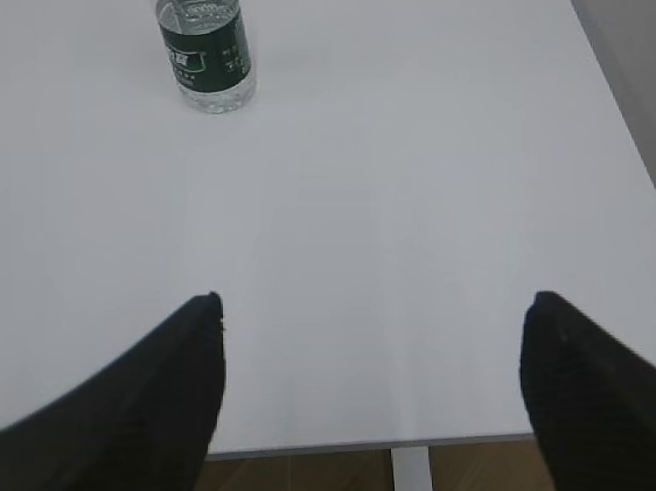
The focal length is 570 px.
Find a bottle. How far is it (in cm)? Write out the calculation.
Location: (206, 37)
Endpoints: (159, 29), (240, 12)
Span in the image = √((240 - 159)² + (29 - 12)²) = 83 px
Physical span ≈ 5.1 cm
Distance from the camera = focal length · physical span / span in the image = 570 · 5.1 / 83 = 35.0 cm
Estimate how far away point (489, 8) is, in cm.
51.0
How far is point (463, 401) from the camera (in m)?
0.312
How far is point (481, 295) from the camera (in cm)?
34.9
